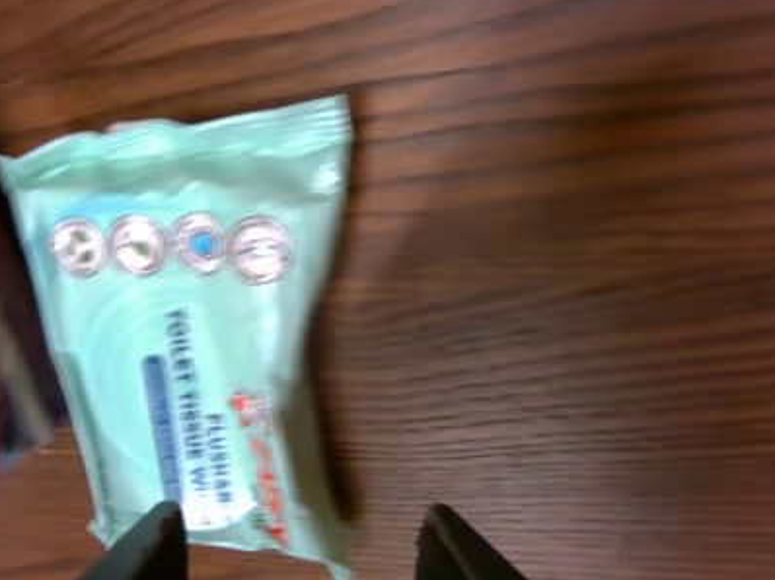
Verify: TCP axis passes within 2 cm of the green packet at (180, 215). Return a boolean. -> False
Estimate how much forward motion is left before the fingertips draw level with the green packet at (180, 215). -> 6 cm
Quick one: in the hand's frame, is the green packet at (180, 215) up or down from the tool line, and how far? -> Up 3 cm
